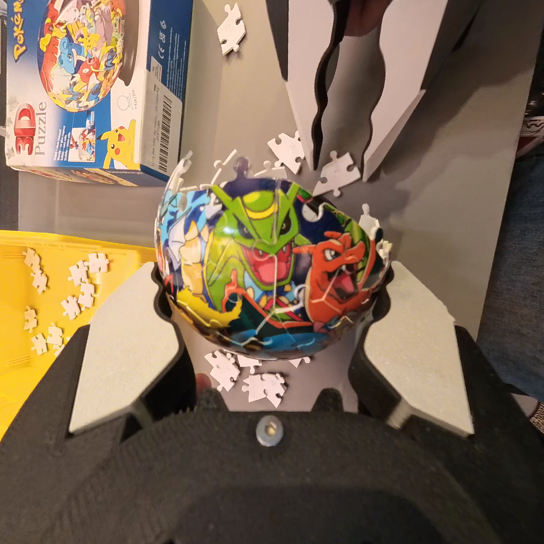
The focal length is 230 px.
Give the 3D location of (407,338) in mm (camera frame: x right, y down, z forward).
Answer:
(44, 21, 74)

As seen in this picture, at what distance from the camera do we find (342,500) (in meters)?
0.040

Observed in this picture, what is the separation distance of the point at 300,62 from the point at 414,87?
0.064 meters

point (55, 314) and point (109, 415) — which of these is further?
point (55, 314)

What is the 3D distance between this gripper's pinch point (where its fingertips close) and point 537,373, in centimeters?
24.3

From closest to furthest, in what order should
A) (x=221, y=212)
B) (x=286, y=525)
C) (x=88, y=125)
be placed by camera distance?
(x=286, y=525) < (x=221, y=212) < (x=88, y=125)

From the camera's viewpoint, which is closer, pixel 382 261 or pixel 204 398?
pixel 204 398

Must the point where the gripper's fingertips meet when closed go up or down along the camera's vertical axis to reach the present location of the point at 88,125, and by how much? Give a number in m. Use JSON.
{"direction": "up", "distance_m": 0.128}

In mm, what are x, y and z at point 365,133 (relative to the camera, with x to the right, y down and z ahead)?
(75, -111, 183)

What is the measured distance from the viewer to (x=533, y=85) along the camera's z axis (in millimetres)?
160

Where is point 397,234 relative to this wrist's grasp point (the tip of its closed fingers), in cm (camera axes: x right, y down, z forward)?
(9.9, -1.9, 3.7)

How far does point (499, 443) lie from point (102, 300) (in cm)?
35.8

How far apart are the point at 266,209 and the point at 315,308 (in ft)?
0.118

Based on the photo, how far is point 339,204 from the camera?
193mm

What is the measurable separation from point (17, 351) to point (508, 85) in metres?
0.617

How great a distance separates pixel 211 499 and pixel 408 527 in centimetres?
3.3

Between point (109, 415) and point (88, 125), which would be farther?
point (88, 125)

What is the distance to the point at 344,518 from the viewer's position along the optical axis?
3.8 centimetres

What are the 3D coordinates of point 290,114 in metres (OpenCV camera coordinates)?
(0.017, -0.140, 0.202)

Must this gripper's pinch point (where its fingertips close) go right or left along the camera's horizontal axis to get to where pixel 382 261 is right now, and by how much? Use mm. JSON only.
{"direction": "right", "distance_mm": 41}

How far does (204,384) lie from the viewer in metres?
0.141

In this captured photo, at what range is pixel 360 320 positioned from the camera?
0.098m

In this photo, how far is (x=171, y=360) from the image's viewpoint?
68 millimetres

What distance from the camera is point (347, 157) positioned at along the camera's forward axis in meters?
0.186

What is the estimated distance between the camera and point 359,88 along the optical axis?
0.599ft

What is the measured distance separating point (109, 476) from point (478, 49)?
0.281m

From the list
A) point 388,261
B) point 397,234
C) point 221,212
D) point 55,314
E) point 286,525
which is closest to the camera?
point 286,525
